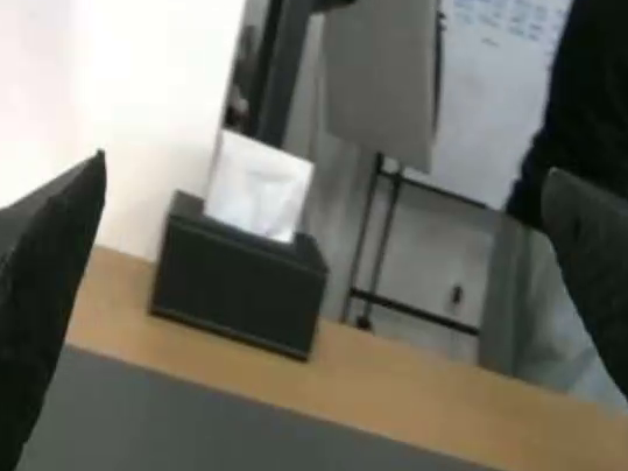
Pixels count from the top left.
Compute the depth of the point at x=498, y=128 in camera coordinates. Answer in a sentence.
Relative to the camera, the point at x=498, y=128 sits at a depth of 2.894 m.
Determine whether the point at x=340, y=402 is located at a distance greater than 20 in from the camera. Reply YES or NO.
YES
